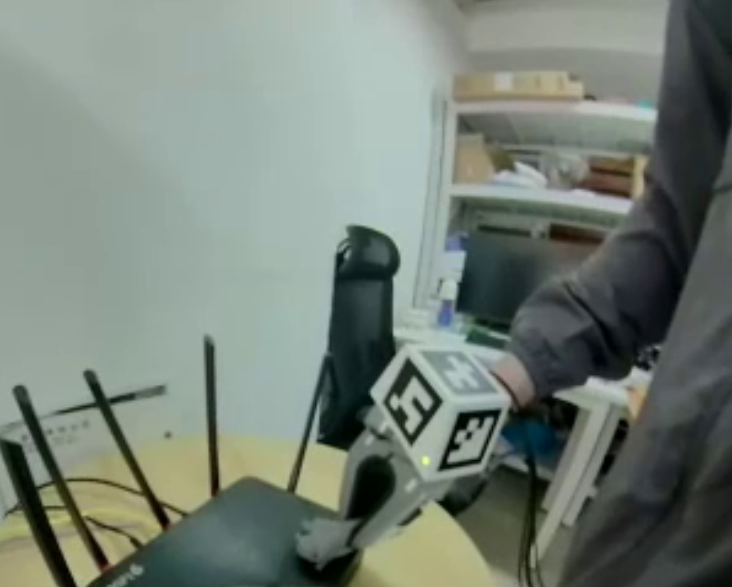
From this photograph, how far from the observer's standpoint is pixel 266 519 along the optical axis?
0.321 meters

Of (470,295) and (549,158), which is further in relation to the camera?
(549,158)

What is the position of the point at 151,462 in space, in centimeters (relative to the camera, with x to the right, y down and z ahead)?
(-31.7, 24.0, 44.7)

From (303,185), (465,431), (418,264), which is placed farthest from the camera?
(418,264)

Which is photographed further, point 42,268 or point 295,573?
point 42,268

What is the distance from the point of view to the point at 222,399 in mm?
691

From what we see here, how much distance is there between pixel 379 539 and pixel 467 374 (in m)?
0.172

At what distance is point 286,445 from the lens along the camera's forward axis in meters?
0.572

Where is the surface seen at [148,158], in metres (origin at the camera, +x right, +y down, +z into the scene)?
(-0.323, -0.234, 0.540)

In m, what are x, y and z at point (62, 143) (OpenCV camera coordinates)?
(-0.388, -0.240, 0.418)

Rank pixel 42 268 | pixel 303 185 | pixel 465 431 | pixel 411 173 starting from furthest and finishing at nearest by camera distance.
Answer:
pixel 411 173
pixel 303 185
pixel 42 268
pixel 465 431

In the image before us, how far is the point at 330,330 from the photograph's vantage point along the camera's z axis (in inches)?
40.88

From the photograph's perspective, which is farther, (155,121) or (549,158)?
(549,158)

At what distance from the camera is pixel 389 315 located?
4.370 ft

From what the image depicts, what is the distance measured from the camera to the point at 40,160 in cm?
39.2

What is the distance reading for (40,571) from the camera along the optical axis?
201mm

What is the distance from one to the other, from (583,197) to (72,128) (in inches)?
70.41

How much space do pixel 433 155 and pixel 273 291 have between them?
51.59 inches

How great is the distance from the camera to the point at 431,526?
0.407 meters

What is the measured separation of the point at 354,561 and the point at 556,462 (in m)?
2.035

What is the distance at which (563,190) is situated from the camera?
199.4 cm

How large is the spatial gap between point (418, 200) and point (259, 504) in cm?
151.5

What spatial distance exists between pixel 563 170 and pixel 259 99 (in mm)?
1819
